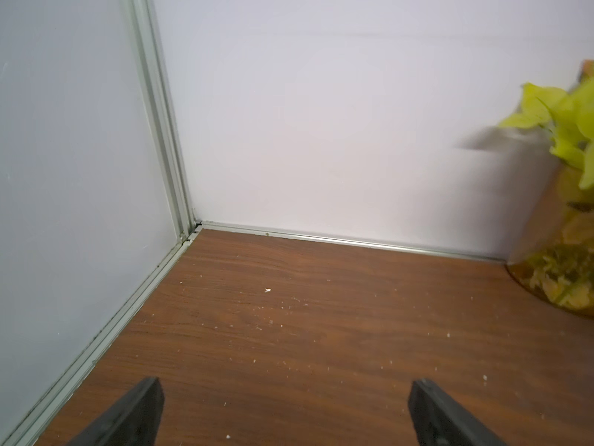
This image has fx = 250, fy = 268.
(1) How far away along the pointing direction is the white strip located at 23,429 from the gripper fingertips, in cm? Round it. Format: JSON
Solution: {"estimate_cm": 8}
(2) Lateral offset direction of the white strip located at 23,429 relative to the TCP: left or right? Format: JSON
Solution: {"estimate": "left"}
